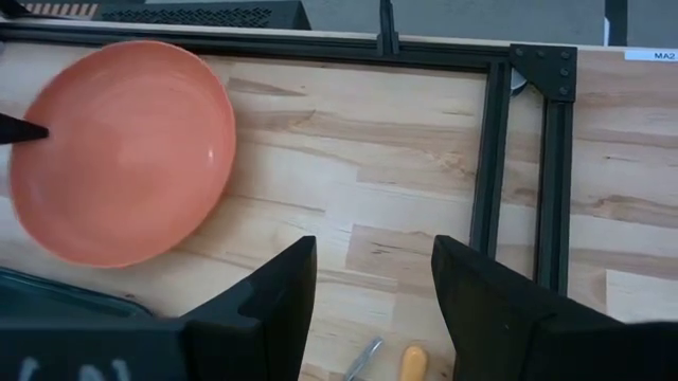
Pushed sideways the short way to the frame's border, which border does the black frame rail located at (545, 64) hit, right or left?
right

Pulling a string tight with the black frame rail located at (545, 64) as the anchor and the orange handle located at (415, 358) as the far end, which way does it stretch in the image, right or left?
left

